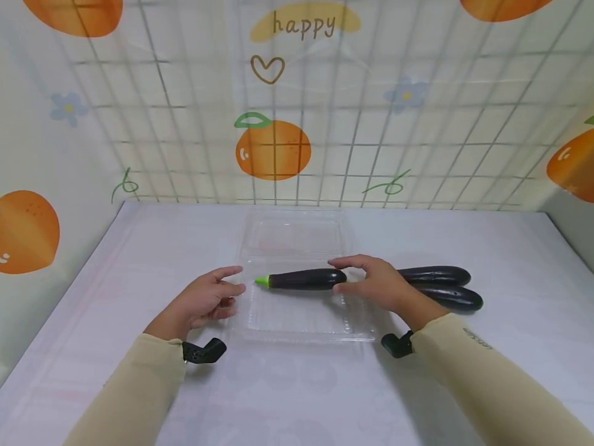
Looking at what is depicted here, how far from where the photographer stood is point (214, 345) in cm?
41.6

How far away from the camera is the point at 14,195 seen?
44.4 centimetres

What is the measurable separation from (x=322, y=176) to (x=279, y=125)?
6.27 inches

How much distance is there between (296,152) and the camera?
63.8cm

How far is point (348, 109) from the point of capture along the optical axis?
56.2cm

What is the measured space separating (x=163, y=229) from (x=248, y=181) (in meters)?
0.24

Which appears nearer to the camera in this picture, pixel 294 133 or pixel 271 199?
pixel 294 133

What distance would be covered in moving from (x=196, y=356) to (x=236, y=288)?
12.4cm

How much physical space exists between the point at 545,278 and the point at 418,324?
11.70 inches

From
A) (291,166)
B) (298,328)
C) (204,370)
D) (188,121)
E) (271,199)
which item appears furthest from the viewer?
(271,199)

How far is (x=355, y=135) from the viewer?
600 mm

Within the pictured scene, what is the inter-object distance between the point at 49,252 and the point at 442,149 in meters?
0.77

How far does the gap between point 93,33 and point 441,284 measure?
0.74 metres

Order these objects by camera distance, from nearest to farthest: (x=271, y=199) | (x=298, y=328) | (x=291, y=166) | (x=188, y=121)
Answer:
(x=298, y=328) < (x=188, y=121) < (x=291, y=166) < (x=271, y=199)

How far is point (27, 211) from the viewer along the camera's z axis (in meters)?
0.46

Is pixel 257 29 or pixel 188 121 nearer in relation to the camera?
pixel 257 29

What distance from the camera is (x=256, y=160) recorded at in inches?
25.81

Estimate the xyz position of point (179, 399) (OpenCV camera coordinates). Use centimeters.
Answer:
(-17.0, 28.3, 42.6)

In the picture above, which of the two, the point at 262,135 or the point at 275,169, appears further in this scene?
the point at 275,169

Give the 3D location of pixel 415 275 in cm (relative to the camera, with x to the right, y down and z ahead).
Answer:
(21.4, 10.5, 58.4)

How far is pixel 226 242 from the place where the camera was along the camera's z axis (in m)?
0.66

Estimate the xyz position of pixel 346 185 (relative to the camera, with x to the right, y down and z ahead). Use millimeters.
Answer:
(109, -93, 709)

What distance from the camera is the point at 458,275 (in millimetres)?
581
